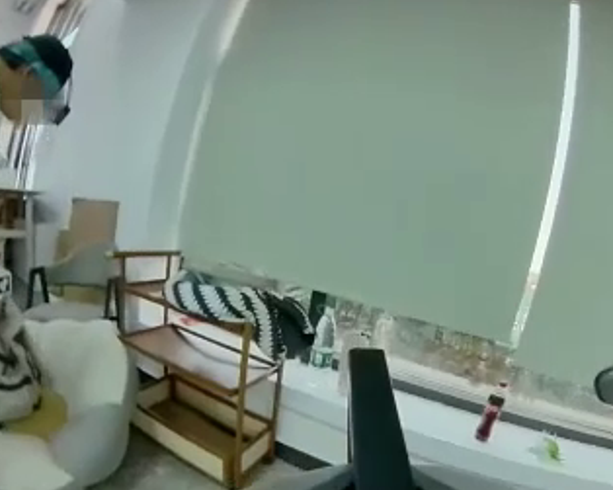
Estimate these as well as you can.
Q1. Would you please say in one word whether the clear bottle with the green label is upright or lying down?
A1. Upright

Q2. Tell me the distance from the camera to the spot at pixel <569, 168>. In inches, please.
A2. Roughly 33.8 inches.

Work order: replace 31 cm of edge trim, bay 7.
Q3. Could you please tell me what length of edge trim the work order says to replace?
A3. The work order says to replace 31 cm of edge trim.

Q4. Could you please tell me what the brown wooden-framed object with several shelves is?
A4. A shelving cart

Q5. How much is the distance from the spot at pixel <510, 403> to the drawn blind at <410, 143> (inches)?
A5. Around 47.7 inches.

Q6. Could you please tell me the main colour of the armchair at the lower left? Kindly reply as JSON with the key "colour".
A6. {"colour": "white"}

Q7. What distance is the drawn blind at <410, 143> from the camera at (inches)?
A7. 45.5 inches or so.

